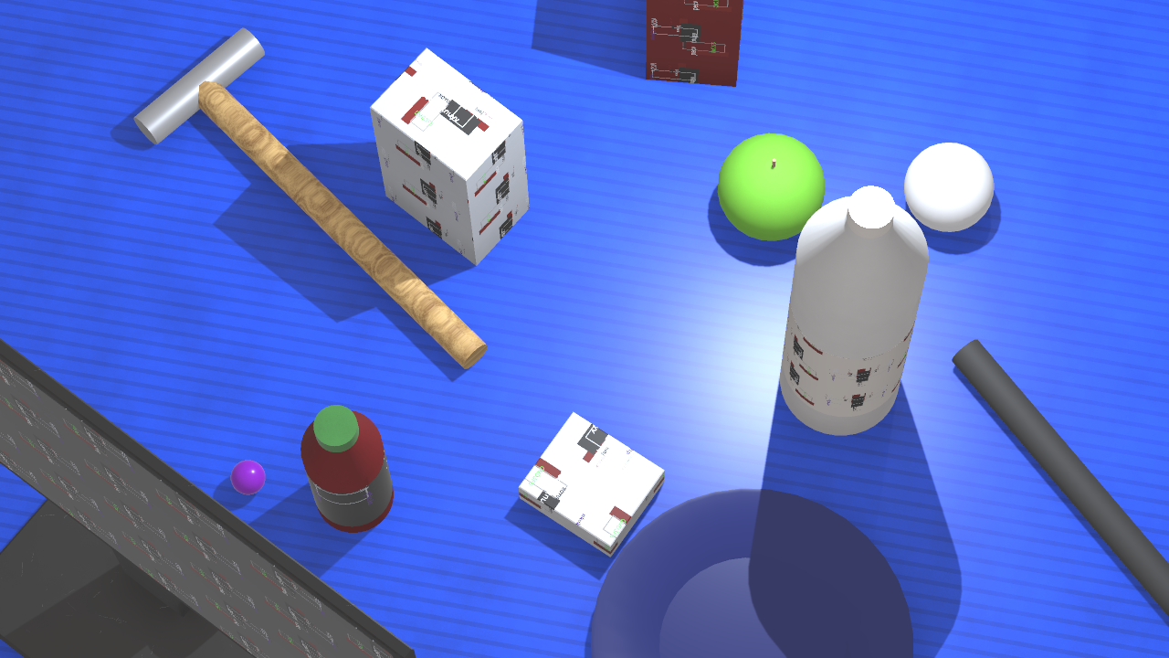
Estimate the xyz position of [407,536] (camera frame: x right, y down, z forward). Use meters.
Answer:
(-0.128, 0.151, 2.120)

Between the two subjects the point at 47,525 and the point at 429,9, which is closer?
the point at 47,525

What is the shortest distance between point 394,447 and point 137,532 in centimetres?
33.9

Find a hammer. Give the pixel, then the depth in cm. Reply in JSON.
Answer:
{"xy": [301, 186], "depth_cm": 219.7}

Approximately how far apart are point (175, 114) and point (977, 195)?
60.9 centimetres

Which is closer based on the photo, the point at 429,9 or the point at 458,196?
the point at 458,196

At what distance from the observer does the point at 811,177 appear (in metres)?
2.151

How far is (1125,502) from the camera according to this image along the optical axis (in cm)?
212.2

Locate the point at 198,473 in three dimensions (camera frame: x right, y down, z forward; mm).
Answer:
(-283, 106, 2140)

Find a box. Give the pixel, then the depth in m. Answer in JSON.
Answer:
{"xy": [592, 484], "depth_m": 2.105}

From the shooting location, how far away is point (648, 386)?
216.1cm

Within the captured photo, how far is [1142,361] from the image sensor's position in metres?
2.162

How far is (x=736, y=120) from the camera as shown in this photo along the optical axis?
7.350ft

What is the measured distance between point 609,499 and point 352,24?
17.61 inches

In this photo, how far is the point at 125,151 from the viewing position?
223.8cm

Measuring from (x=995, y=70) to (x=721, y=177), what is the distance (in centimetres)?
24.8

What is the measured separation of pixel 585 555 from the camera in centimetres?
211.3

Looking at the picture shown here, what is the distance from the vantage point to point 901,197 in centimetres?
221.4
